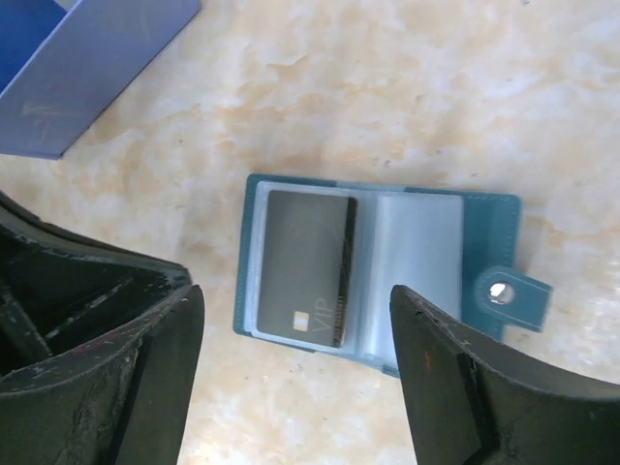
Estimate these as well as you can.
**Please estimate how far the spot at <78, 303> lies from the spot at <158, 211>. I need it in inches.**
Roughly 4 inches in a straight line.

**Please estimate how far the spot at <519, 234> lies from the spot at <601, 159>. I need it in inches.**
Roughly 2 inches in a straight line.

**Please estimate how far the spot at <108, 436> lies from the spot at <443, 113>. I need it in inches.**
Roughly 8 inches in a straight line.

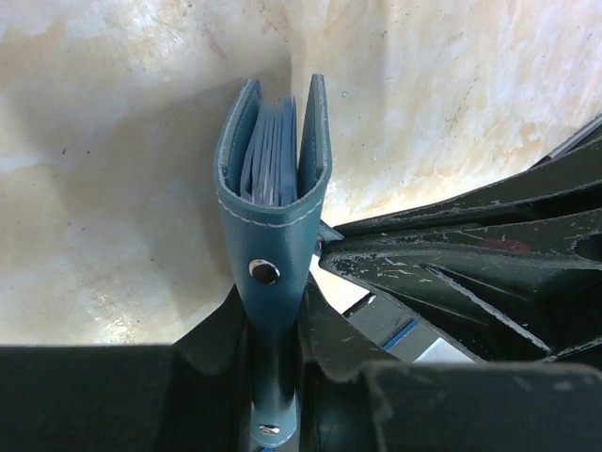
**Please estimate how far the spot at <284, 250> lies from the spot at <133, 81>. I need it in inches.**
Roughly 3 inches in a straight line.

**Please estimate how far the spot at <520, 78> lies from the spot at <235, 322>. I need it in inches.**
Roughly 10 inches in a straight line.

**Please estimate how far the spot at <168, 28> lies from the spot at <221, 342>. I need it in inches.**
Roughly 3 inches in a straight line.

